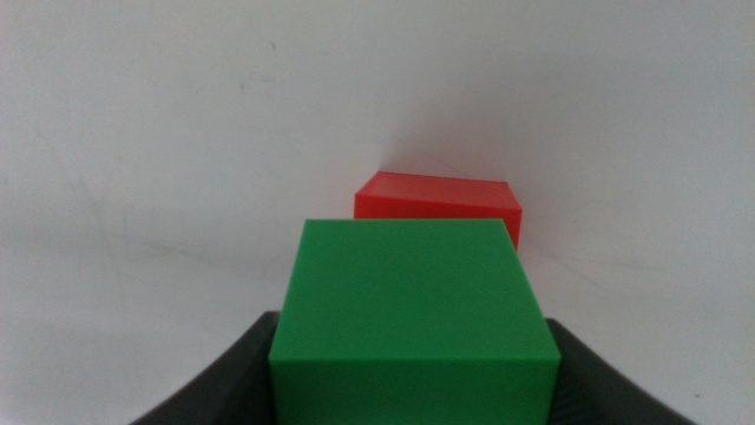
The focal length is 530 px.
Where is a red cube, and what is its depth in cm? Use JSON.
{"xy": [439, 204], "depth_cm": 15.7}
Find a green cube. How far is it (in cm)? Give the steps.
Position in the image: (412, 312)
Opposite edges: (278, 321), (545, 321)
Span in pixels = 545 − 278 = 267 px
Actual span ≈ 5.1 cm
Depth = focal length × actual span / span in pixels = 530 × 5.1 / 267 = 10.1 cm
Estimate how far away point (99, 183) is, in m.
0.215
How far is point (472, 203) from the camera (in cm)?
16.2
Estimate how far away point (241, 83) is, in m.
0.201
